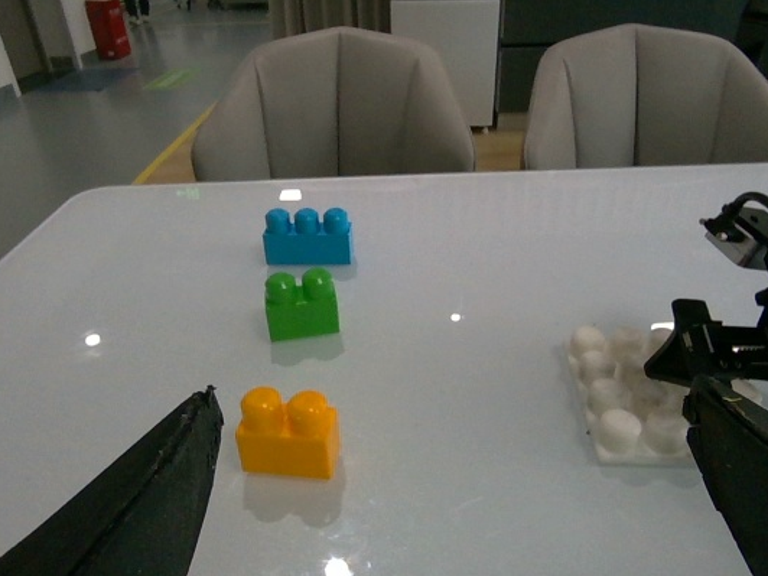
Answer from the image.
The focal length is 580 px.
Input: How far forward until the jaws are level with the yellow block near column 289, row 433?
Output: ~19.6 centimetres.
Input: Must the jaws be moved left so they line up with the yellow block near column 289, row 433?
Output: Yes.
